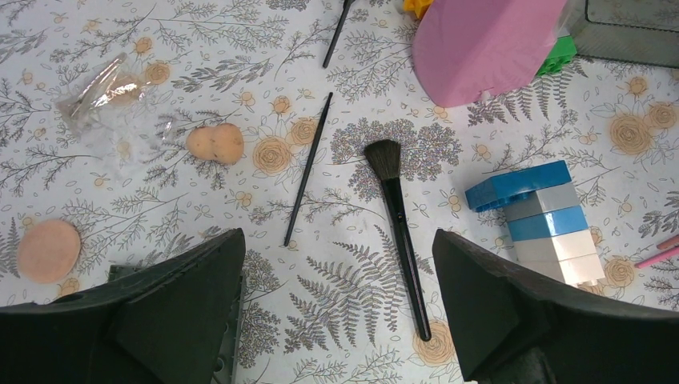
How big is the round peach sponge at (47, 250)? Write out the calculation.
Physical size ≈ 6.2 cm
Edge pixels: (33, 280), (63, 220)
Size in pixels = √((63 - 33)² + (280 - 220)²) = 67 px
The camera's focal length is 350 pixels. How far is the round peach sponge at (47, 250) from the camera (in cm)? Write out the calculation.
Depth = focal length · physical size / size in pixels = 350 · 6.2 / 67 = 32.4 cm
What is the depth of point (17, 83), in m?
0.372
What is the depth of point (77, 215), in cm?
34.2
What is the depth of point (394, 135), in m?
0.352
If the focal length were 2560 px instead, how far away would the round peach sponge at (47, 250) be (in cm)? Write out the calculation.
Depth = focal length · physical size / size in pixels = 2560 · 6.2 / 67 = 236.9 cm
